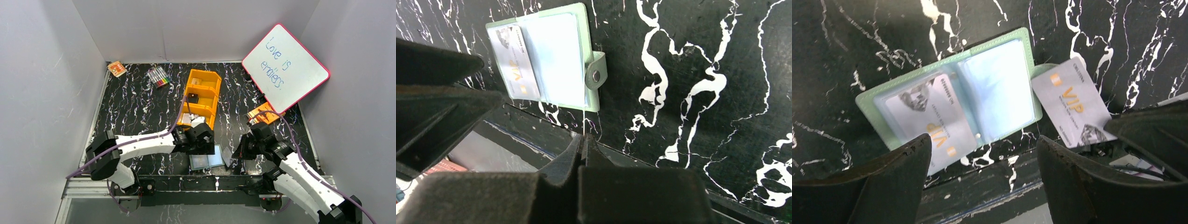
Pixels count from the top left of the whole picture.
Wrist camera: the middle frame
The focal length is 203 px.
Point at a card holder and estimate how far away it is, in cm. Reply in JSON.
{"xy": [560, 60], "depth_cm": 20.8}
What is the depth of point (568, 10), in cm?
18.5
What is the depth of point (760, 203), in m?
0.164
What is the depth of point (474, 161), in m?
0.623
